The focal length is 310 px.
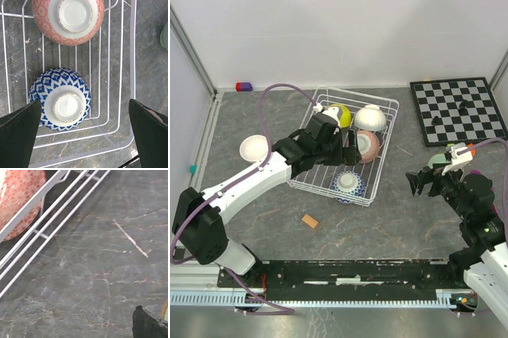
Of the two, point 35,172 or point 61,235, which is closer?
point 35,172

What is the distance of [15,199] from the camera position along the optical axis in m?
0.33

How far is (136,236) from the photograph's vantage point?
396 mm

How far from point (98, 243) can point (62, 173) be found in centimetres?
11.0

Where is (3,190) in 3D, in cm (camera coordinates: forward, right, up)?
(32.3, -8.4, 6.6)

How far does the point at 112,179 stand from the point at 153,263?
0.14 meters

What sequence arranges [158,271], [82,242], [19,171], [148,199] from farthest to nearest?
[148,199], [82,242], [158,271], [19,171]

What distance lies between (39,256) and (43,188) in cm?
11.5

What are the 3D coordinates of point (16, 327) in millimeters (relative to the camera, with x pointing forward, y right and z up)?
(342, -76, -83)

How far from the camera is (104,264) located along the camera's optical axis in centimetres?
37.8

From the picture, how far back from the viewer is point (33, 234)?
0.41 m

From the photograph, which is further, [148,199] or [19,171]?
[148,199]

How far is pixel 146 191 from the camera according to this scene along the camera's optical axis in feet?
1.42

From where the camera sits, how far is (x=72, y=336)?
33.3 centimetres

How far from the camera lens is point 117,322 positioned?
13.36 inches

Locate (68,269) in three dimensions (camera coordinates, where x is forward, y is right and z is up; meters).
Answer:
(0.377, -0.020, -0.020)

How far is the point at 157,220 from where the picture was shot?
1.333 ft

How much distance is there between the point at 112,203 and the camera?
42.6 centimetres

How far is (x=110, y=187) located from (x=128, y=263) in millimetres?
121

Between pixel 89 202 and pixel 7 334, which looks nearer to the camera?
pixel 7 334

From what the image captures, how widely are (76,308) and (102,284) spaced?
0.04m

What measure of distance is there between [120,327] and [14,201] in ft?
0.57

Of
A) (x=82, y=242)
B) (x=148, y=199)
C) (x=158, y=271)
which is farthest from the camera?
(x=148, y=199)
